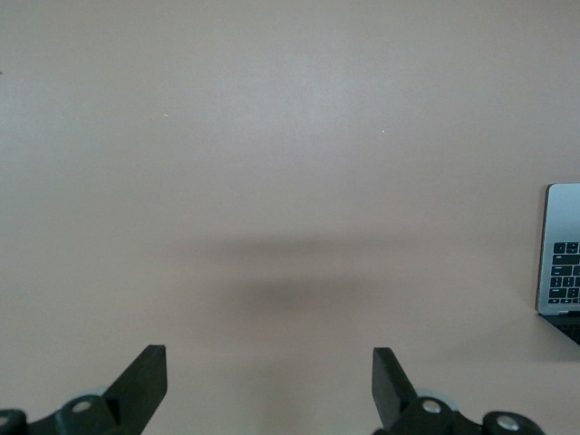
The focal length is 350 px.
If I'm looking through this camera, how far away is the spot at pixel 322,415 in mm? Tell me briefly.

About 608 mm from the camera.

What's the z-distance of the spot at pixel 220,188 from the camera in mm? Tell me briefly.

Somewhere near 545 mm.

Let me know the depth of the spot at pixel 170,345. (Unit: mm) Tell me briefly.

About 595 mm.

From this vantage point, how far off is the spot at pixel 313,373 in mm? Tell me briefly.

Roughly 595 mm.

Is the spot at pixel 564,316 in excess of 1000 mm from the lens? Answer yes or no.

No.

